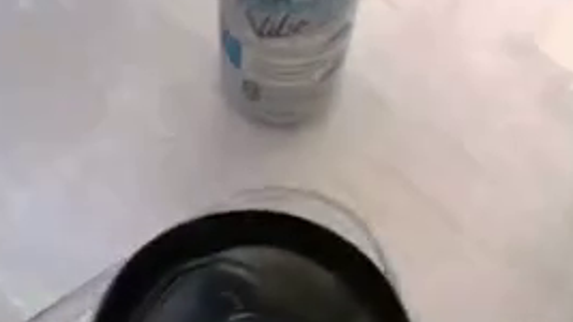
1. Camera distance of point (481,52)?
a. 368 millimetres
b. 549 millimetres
a
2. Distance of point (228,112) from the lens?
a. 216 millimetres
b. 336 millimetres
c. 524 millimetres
b
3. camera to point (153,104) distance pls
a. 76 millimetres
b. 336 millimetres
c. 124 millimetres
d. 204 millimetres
b
